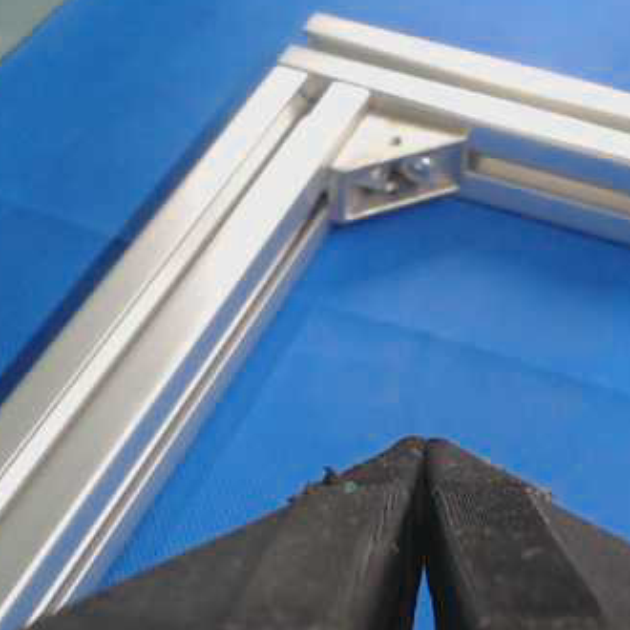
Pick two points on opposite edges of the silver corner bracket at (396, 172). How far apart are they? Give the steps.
Actual span ≈ 2.5 cm
Edge pixels: (392, 209), (402, 118)
Span in pixels = √((402 - 392)² + (209 - 118)²) = 92 px
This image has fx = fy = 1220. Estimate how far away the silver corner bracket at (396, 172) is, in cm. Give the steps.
Distance = focal length · actual span / span in pixels = 1220 · 2.5 / 92 = 33.2 cm
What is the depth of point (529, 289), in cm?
33.0
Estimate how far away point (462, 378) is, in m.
0.308
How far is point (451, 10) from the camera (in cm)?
41.7
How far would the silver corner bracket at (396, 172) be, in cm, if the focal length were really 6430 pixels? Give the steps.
Distance = focal length · actual span / span in pixels = 6430 · 2.5 / 92 = 174.7 cm
